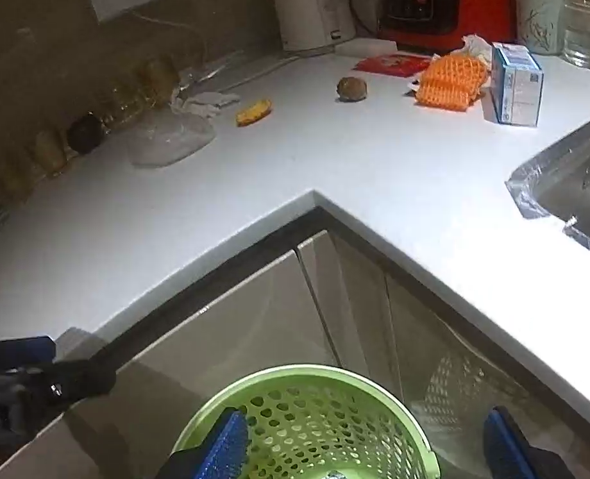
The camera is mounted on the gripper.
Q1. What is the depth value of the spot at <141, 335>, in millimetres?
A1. 320 mm

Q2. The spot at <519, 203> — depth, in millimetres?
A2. 257 mm

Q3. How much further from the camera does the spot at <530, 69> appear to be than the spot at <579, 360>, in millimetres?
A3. 144 mm

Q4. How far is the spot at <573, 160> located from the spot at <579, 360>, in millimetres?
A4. 236 mm

